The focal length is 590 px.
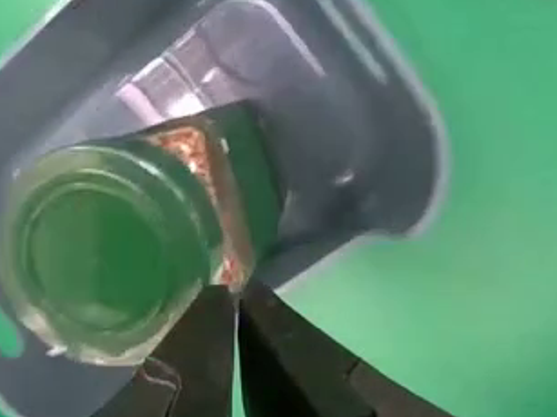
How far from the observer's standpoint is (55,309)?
0.118 meters

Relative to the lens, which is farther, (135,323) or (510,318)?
(510,318)

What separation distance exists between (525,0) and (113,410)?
0.189 m

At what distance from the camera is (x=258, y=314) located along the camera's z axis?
92mm

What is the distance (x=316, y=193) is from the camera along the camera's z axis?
0.208m

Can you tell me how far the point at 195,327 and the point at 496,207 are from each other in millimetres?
156

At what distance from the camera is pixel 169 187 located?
0.117 meters

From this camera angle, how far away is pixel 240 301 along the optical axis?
97 mm

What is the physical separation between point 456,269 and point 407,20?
0.286ft

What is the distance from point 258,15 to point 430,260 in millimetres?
104

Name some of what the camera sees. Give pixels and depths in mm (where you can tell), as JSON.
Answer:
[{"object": "greenish jar", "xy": [104, 249], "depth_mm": 115}, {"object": "small grey-blue tray", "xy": [363, 111]}]

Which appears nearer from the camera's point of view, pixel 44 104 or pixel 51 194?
pixel 51 194

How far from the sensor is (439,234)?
0.712 feet

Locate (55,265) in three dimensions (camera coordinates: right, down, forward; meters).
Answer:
(-0.046, 0.012, 0.116)

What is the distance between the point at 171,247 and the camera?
11.4 cm

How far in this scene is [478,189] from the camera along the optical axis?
213 millimetres

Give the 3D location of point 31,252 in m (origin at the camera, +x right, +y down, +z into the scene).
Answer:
(-0.051, 0.009, 0.116)

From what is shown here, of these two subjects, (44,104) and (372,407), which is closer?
(372,407)
